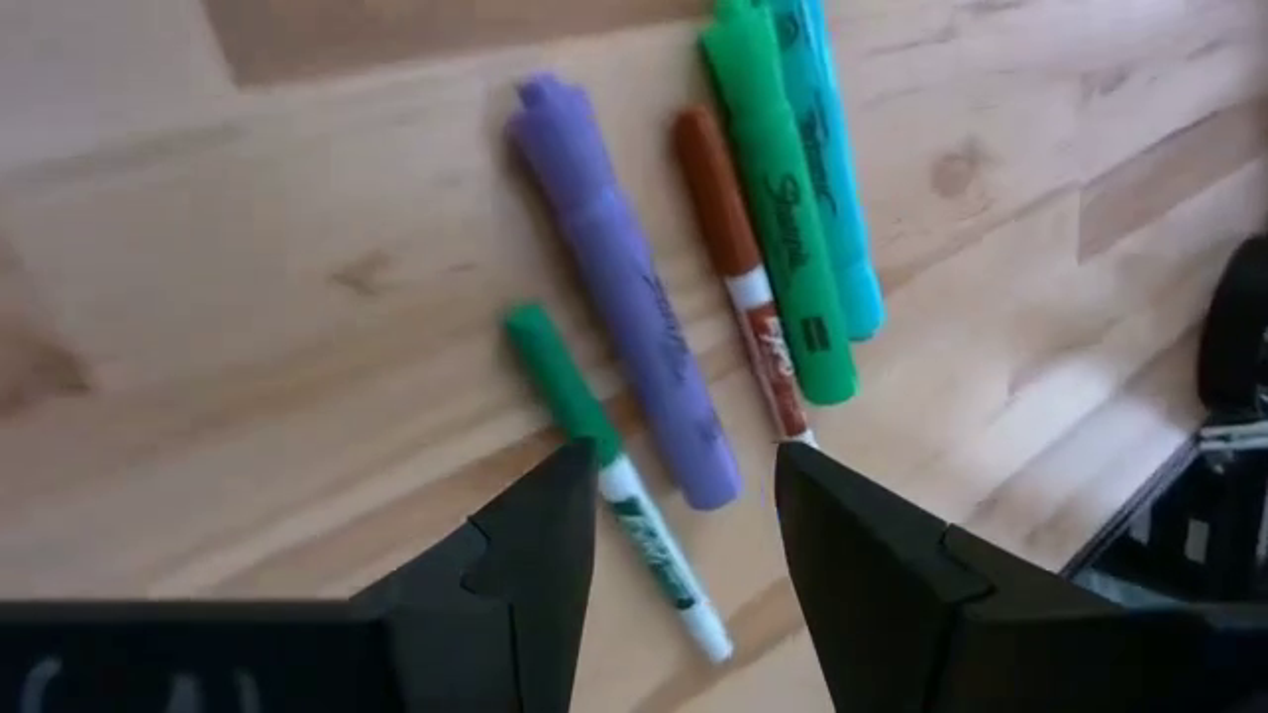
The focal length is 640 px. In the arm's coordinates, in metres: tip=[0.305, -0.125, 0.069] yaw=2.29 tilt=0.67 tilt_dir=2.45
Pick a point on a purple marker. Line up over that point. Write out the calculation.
Purple marker: pixel (625, 315)
Going straight down, the gripper lands at: (519, 391)
Gap right in the image ≈ 0.024 m
Gap up in the image ≈ 0.018 m
Image right, in the arm's axes = (cos(yaw), sin(yaw)) = (cos(2.29), sin(2.29)) = (-0.659, 0.752)
Image up, in the arm's axes = (-sin(yaw), cos(yaw)) = (-0.752, -0.659)
Move = gap right · image right + gap up · image up = 0.024 · (-0.659, 0.752) + 0.018 · (-0.752, -0.659) = (-0.029, 0.006) m
Target = tip + move = (0.305, -0.125) + (-0.029, 0.006) = (0.276, -0.119) m
Length of the move = √((-0.029)² + 0.006²) = 0.030 m
Lined up before the move (within 0.02 m)? 0.030 ≥ 0.02, so no
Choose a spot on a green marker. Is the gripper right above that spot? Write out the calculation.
Green marker: pixel (779, 199)
Going straight down, the gripper lands at: (519, 391)
Gap right in the image ≈ 0.071 m
Gap up in the image ≈ 0.045 m
Image right, in the arm's axes = (cos(yaw), sin(yaw)) = (cos(2.29), sin(2.29)) = (-0.659, 0.752)
Image up, in the arm's axes = (-sin(yaw), cos(yaw)) = (-0.752, -0.659)
Move = gap right · image right + gap up · image up = 0.071 · (-0.659, 0.752) + 0.045 · (-0.752, -0.659) = (-0.081, 0.024) m
Target = tip + move = (0.305, -0.125) + (-0.081, 0.024) = (0.224, -0.101) m
Length of the move = √((-0.081)² + 0.024²) = 0.084 m
Lined up (within 0.02 m)? 0.084 ≥ 0.02, so no
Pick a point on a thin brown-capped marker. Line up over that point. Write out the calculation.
Thin brown-capped marker: pixel (738, 268)
Going straight down, the gripper lands at: (519, 391)
Gap right in the image ≈ 0.063 m
Gap up in the image ≈ 0.027 m
Image right, in the arm's axes = (cos(yaw), sin(yaw)) = (cos(2.29), sin(2.29)) = (-0.659, 0.752)
Image up, in the arm's axes = (-sin(yaw), cos(yaw)) = (-0.752, -0.659)
Move = gap right · image right + gap up · image up = 0.063 · (-0.659, 0.752) + 0.027 · (-0.752, -0.659) = (-0.062, 0.030) m
Target = tip + move = (0.305, -0.125) + (-0.062, 0.030) = (0.243, -0.095) m
Length of the move = √((-0.062)² + 0.030²) = 0.069 m
Lined up before the move (within 0.02 m)? 0.069 ≥ 0.02, so no
